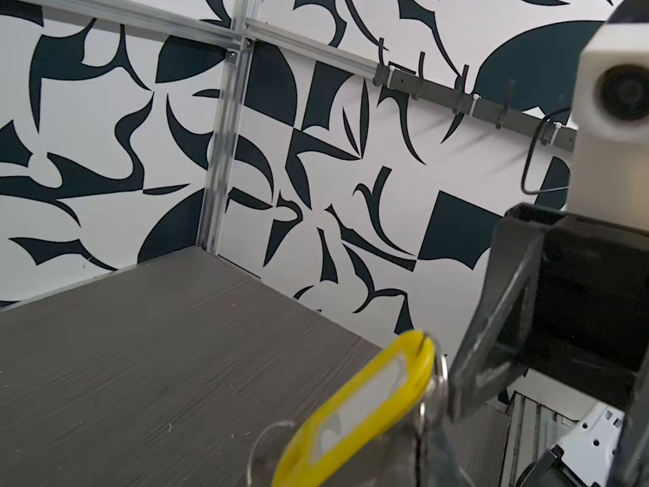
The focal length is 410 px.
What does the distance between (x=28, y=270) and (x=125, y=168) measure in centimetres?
19.8

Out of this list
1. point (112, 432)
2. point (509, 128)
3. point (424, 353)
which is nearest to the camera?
point (424, 353)

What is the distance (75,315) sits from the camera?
2.349 feet

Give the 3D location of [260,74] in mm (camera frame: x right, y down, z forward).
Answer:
(-121, -326, 870)

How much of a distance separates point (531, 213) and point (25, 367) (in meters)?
0.65

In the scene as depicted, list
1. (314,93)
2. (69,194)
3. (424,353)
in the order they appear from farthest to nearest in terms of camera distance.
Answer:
(314,93), (69,194), (424,353)

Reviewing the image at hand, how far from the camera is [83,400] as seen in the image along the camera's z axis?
0.59 meters

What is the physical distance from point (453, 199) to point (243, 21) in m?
0.53

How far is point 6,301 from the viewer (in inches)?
29.01

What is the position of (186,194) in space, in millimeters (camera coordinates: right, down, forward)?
(-273, -101, 938)

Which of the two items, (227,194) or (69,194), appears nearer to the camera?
(69,194)

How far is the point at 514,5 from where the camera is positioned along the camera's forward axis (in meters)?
0.59

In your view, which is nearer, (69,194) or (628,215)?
(628,215)

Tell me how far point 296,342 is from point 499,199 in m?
0.42

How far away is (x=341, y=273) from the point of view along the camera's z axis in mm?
873

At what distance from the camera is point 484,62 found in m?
0.63

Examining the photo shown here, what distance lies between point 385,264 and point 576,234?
667mm

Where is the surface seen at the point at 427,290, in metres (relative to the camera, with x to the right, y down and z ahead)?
(0.204, 0.084, 0.778)

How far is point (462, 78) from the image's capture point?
2.150ft

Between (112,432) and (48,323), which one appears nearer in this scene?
(112,432)

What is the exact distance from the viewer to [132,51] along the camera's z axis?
2.374 ft

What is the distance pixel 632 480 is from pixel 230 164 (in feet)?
3.08

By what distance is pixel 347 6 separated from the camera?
0.74 meters
